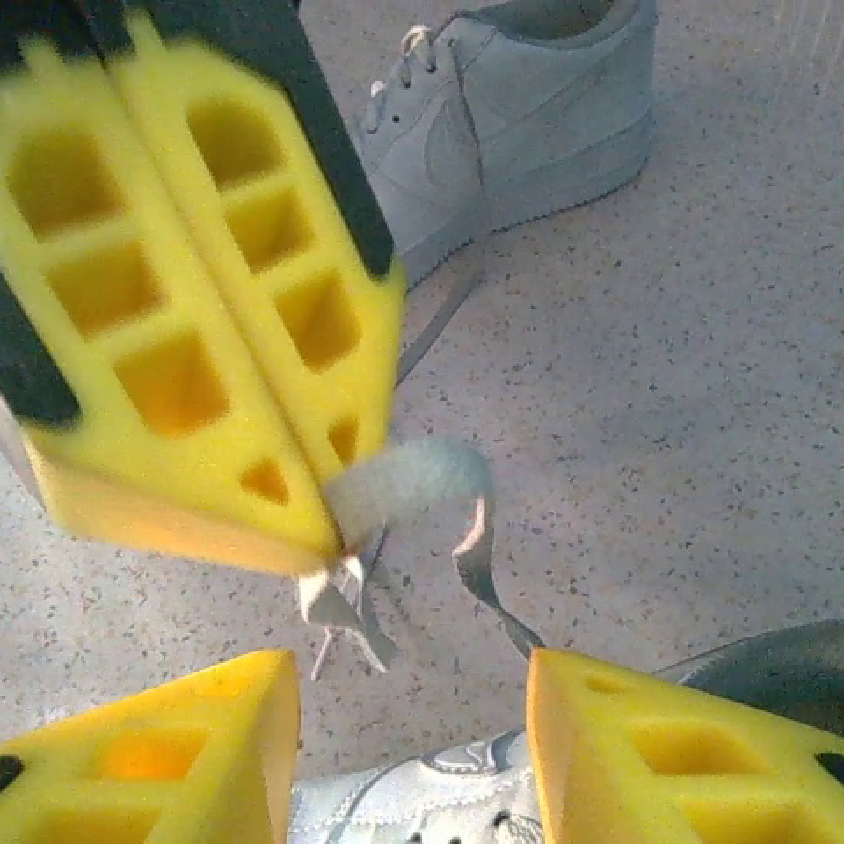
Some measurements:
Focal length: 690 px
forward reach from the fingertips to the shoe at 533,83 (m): 0.285
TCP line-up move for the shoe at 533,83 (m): 0.058 to the right, 0.076 up
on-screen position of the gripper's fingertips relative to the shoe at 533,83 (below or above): below
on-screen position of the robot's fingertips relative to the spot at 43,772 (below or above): above
